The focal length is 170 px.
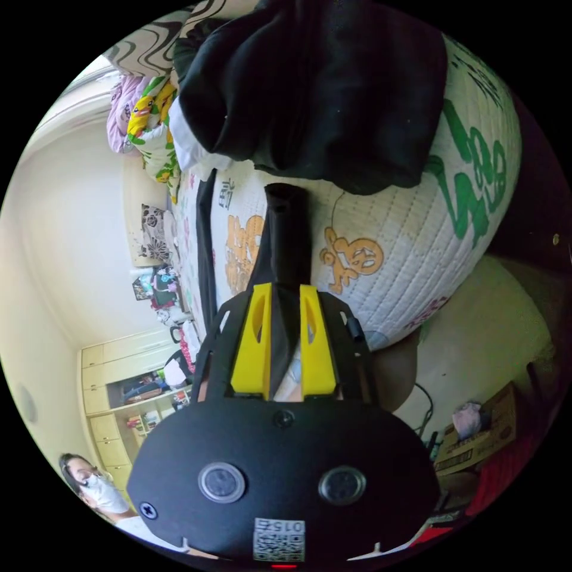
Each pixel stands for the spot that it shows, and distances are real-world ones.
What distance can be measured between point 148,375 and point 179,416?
275.6 cm

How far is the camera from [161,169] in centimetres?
62.6

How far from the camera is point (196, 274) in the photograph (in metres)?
0.55

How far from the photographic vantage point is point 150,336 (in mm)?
2017

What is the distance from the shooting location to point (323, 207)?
0.12 m

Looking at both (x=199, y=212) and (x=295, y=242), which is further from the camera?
(x=199, y=212)

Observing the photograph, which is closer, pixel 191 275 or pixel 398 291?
pixel 398 291

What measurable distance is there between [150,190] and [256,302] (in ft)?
6.16

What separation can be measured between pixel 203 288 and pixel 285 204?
0.40 m

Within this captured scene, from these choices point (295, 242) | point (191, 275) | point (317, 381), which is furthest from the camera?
point (191, 275)

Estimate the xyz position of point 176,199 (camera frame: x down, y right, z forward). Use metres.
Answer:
(-0.576, -0.713, 0.847)

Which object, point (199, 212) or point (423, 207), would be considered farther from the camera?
point (199, 212)

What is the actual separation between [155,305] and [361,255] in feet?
7.54

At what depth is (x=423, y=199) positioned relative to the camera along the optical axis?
6.9cm

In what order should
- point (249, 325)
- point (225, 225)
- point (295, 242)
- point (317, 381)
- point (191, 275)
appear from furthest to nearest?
1. point (191, 275)
2. point (225, 225)
3. point (295, 242)
4. point (249, 325)
5. point (317, 381)

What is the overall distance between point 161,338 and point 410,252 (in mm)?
2940

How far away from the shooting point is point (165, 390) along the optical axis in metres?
1.63

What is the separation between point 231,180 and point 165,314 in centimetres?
213.2

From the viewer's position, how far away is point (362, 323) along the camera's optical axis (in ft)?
0.41

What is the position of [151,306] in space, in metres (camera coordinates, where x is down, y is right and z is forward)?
(0.216, -1.690, 1.672)

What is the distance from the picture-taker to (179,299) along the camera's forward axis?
5.543 feet

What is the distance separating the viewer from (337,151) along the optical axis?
5.3 centimetres

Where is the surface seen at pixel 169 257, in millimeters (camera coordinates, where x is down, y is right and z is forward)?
(-311, -1173, 1407)
